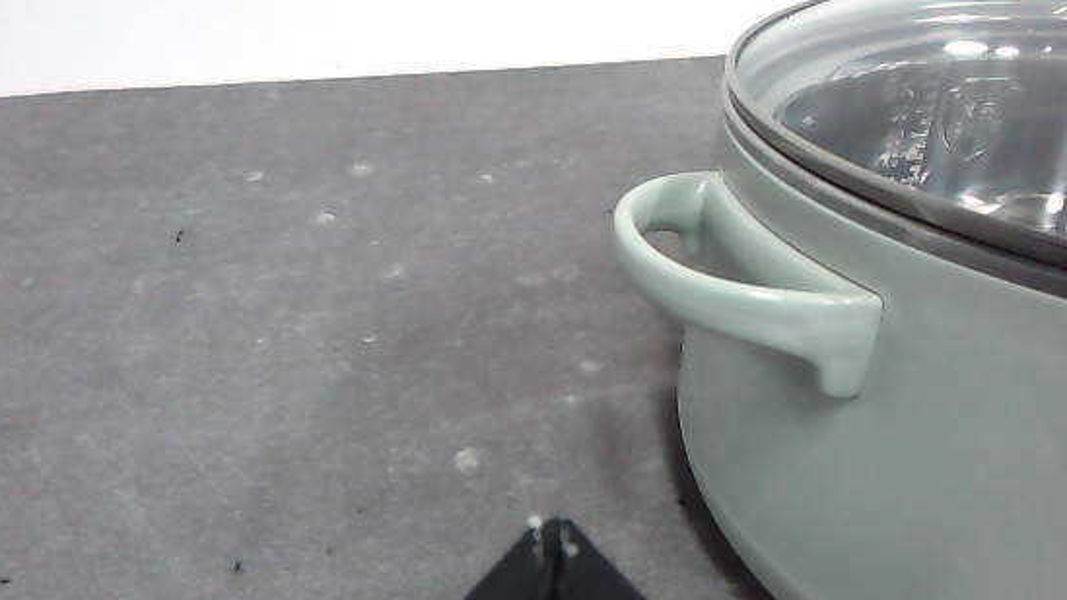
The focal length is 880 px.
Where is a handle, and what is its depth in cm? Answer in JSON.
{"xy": [825, 321], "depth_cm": 17.9}
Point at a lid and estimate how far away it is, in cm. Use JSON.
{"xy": [980, 100], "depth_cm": 31.6}
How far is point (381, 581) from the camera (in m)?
0.275
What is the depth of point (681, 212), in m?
0.228
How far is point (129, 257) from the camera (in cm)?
45.9
